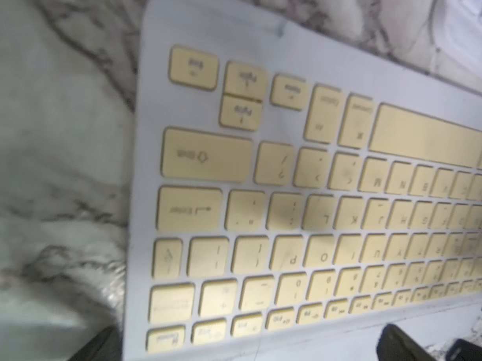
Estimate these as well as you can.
the pale yellow keypad seen at (192, 68) forward offset from the fingertips along the approach axis (centimeters): 2.1
the pale yellow keypad seen at (192, 68) lateral side relative to the gripper: left
